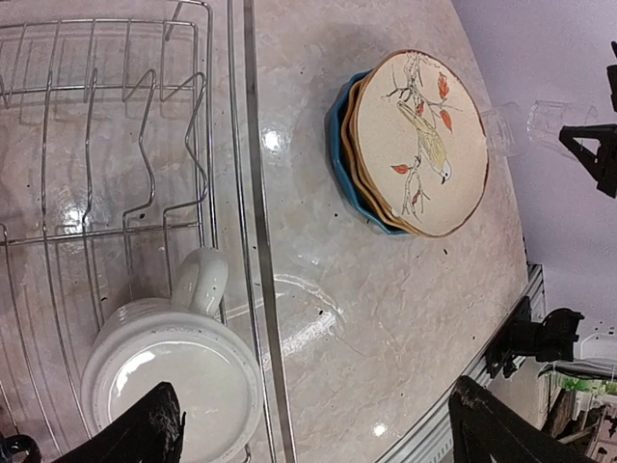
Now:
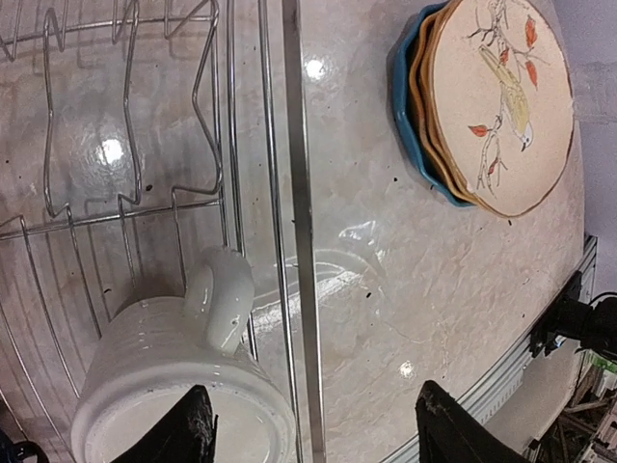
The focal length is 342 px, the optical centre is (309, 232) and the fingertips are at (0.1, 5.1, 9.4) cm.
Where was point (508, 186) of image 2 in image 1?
[432, 212]
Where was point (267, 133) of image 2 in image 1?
[236, 174]
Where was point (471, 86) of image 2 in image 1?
[392, 134]
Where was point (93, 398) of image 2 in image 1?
[99, 349]
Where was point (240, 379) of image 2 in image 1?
[219, 330]
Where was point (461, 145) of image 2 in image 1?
[385, 180]
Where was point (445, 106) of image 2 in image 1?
[370, 151]
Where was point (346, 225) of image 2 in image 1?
[297, 252]
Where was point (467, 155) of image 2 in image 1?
[391, 188]
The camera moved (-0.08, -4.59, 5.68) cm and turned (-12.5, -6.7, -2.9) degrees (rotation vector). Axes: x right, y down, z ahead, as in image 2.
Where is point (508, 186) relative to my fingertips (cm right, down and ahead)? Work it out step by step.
In image 1: (432, 212)
Lens distortion: too large to triangulate
Estimated depth ≈ 26.2 cm
Right of the camera ≈ 17.4 cm
Down from the camera ≈ -4.0 cm
Offset = (right, down, depth) − fingertips = (17.4, -4.0, 26.2) − (0.1, 5.1, 9.4) = (17.3, -9.1, 16.8) cm
Between the fingers? no
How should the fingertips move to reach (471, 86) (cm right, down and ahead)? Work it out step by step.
In image 1: (392, 134)
Lens distortion: too large to triangulate
Estimated depth ≈ 22.5 cm
Right of the camera ≈ 12.4 cm
Down from the camera ≈ -11.2 cm
Offset = (right, down, depth) − fingertips = (12.4, -11.2, 22.5) − (0.1, 5.1, 9.4) = (12.3, -16.3, 13.1) cm
Between the fingers? no
